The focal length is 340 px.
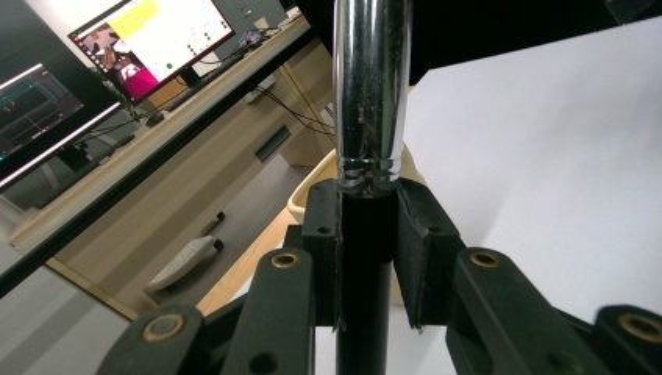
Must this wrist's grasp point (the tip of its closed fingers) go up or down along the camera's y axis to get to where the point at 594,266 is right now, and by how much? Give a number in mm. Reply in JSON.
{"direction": "down", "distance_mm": 44}

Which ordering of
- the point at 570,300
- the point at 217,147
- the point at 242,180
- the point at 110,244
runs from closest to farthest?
the point at 570,300 < the point at 110,244 < the point at 217,147 < the point at 242,180

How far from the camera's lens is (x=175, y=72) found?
1601 mm

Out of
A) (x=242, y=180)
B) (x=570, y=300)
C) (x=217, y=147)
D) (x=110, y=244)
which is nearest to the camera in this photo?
(x=570, y=300)

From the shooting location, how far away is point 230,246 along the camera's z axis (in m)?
1.893

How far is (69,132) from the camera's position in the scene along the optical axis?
1.414 m

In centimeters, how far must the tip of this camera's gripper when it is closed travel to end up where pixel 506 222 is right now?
21.5

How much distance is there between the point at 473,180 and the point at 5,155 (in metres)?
1.703

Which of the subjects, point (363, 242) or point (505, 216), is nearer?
point (363, 242)

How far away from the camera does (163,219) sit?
4.328ft

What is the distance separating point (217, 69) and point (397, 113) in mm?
1799

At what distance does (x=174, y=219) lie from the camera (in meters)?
1.346

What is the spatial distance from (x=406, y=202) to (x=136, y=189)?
4.526 ft

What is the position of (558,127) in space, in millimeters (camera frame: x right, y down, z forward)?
(221, -58, 329)

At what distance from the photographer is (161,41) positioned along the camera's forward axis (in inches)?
60.47

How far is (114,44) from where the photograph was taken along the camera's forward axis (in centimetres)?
145.5

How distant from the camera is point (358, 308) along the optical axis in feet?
0.292

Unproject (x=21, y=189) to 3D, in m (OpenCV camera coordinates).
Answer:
(-1.493, 0.015, 1.616)

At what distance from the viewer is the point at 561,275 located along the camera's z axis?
224mm

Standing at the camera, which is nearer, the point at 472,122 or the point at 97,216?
the point at 472,122

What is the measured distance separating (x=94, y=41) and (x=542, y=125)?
171.7 centimetres

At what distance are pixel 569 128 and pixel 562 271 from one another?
0.533ft

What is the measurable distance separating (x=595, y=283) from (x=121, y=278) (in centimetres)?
143.1

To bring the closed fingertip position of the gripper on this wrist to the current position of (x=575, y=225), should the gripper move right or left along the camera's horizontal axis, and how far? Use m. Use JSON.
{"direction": "right", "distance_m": 0.168}

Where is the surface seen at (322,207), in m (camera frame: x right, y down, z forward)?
(-0.002, 0.005, 0.079)

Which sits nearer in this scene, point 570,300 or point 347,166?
point 347,166

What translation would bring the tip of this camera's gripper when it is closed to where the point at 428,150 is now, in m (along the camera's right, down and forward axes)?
(0.110, -0.052, 0.306)
